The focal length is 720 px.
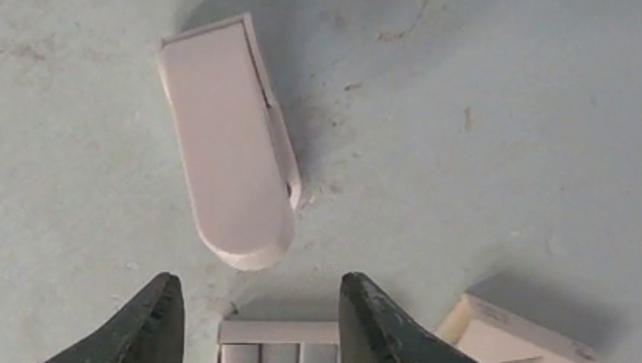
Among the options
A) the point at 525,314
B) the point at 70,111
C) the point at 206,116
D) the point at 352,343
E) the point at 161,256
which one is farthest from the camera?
the point at 525,314

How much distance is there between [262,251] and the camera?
172mm

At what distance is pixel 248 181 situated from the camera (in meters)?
0.173

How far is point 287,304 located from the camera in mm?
243

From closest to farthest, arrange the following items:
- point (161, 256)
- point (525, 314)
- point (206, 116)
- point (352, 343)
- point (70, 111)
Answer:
point (352, 343) < point (206, 116) < point (70, 111) < point (161, 256) < point (525, 314)

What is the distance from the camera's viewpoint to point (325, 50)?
0.694 feet

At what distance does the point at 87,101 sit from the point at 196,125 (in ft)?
0.169

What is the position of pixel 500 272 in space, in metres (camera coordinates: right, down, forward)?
(0.060, 0.031, 0.246)

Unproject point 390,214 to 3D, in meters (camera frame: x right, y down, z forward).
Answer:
(0.022, 0.011, 0.234)

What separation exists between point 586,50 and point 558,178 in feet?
0.134

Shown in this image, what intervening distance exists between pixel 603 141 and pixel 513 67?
40 millimetres

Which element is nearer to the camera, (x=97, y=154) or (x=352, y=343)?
(x=352, y=343)

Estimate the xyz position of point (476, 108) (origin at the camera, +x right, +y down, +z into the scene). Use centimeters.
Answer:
(4.7, -2.2, 22.3)

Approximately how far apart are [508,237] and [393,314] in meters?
0.136

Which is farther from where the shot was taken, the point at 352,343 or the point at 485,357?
the point at 485,357

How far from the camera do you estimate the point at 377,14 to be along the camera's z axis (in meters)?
0.209

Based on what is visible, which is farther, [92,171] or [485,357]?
[485,357]

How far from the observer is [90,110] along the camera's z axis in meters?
0.211

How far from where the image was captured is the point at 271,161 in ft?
0.572

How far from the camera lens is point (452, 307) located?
250mm

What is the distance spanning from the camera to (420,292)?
0.247 metres

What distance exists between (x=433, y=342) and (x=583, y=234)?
0.516ft

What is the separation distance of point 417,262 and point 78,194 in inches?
4.44
